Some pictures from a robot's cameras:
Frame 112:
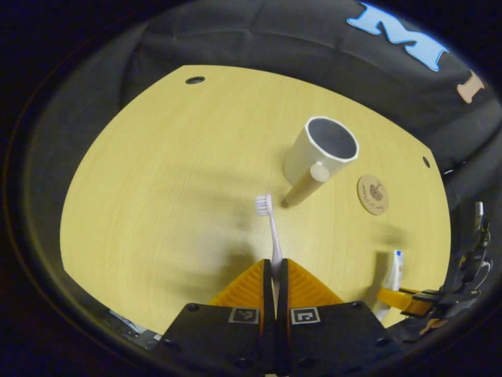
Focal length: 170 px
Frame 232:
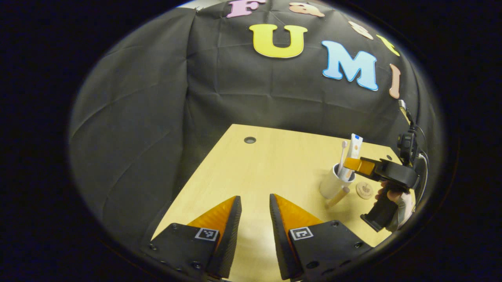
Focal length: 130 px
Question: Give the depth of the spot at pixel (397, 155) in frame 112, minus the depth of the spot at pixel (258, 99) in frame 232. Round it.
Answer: -32 centimeters

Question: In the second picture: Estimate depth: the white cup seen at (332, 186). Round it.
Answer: 31 centimeters

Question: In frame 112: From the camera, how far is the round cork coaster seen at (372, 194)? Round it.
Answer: 29 centimeters

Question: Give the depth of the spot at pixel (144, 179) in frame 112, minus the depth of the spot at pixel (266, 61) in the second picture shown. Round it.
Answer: -31 centimeters

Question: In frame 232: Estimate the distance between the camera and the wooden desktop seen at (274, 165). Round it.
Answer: 50 centimeters

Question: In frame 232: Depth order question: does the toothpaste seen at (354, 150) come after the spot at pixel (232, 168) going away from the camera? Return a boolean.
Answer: false

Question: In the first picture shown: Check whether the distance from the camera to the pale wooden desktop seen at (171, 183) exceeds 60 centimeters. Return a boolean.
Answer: false

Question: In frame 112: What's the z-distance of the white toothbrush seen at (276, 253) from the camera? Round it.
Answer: 14 centimeters

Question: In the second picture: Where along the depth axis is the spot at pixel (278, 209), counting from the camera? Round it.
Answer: 11 centimeters

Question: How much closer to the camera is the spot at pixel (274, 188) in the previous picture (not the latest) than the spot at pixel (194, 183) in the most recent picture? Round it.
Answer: 13 centimeters

